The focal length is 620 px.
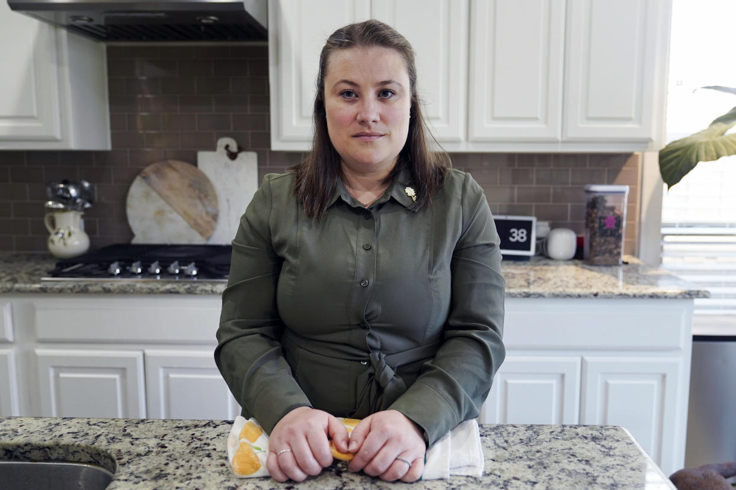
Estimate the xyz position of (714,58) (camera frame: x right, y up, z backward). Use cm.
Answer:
(144, 78, -257)

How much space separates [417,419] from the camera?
3.01 ft

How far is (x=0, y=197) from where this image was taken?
2.85 meters

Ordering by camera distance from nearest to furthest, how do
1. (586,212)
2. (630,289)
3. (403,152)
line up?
(403,152)
(630,289)
(586,212)

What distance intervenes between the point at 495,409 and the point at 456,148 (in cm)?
100

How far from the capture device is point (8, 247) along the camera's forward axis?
2.87m

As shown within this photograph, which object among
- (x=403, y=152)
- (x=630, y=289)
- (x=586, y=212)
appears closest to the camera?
(x=403, y=152)

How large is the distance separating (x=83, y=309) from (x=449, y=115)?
1.54m

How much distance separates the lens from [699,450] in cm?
238

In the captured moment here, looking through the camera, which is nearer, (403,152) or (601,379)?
(403,152)

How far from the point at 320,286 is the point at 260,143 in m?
1.79

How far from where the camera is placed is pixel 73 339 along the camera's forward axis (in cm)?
226

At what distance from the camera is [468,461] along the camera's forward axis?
862 millimetres

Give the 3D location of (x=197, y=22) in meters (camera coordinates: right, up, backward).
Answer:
(-0.64, 0.83, -2.31)

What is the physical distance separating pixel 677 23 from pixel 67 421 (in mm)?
2676

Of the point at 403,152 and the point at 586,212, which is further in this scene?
the point at 586,212

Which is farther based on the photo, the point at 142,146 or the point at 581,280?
the point at 142,146

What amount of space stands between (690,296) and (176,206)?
2097 millimetres

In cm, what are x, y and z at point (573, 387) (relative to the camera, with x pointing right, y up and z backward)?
(72, -50, -216)

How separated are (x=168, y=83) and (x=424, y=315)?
2.10 m

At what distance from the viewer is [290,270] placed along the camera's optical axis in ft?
3.70

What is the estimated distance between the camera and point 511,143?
2412 mm

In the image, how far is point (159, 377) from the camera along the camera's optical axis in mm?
2258
